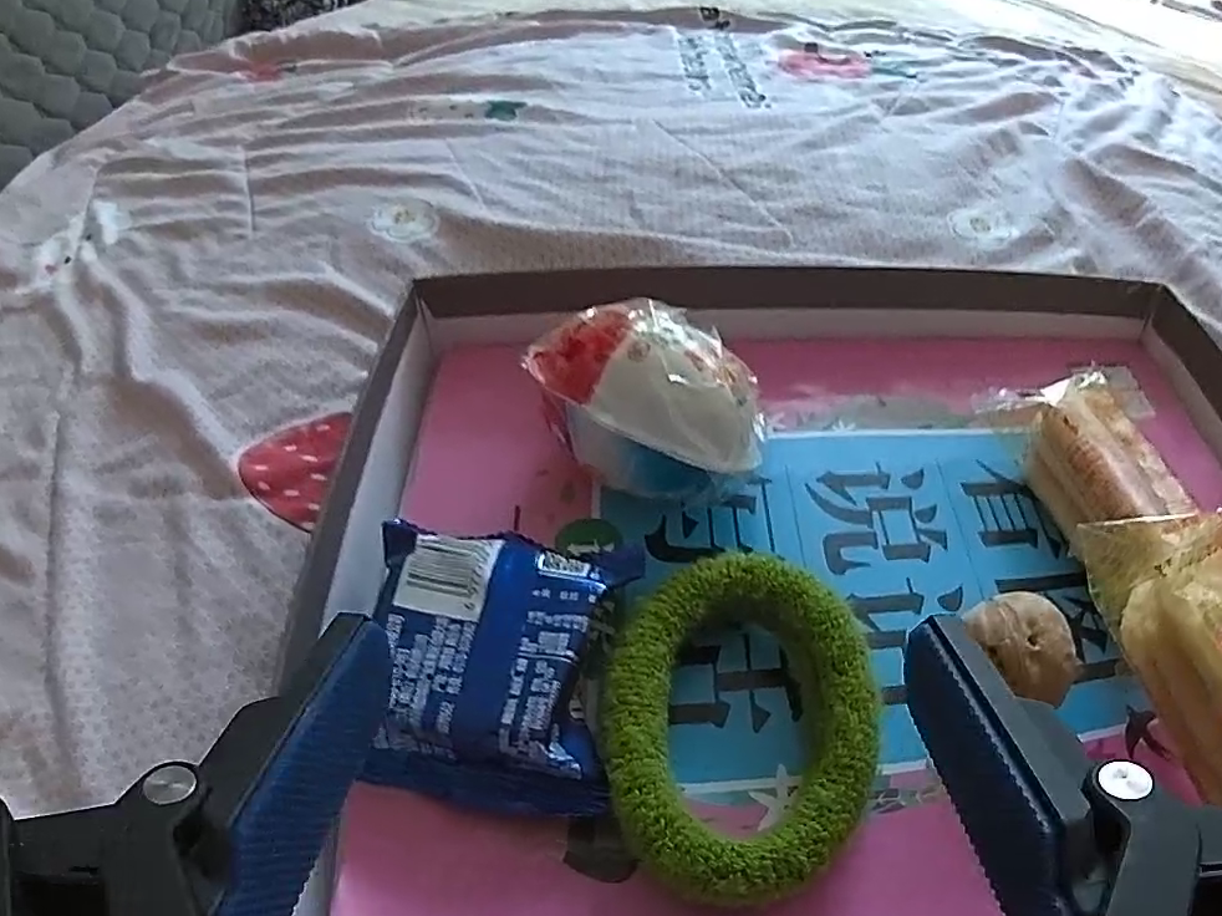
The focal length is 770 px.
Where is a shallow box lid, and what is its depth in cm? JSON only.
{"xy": [792, 289], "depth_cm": 27.7}
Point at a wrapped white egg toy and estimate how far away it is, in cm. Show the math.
Location: (653, 397)
Edges: (601, 307), (706, 489)
Size in pixels = √((706 − 601)² + (489 − 307)²) = 210 px
Real size ≈ 6.0 cm
Depth = focal length × real size ÷ size in pixels = 770 × 6.0 ÷ 210 = 22.0 cm
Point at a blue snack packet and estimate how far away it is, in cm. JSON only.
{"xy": [488, 670], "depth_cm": 16.5}
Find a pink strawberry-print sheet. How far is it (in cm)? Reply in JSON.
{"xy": [107, 336], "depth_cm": 29.3}
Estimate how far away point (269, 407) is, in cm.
26.2
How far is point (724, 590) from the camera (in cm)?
18.6
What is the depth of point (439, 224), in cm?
34.1
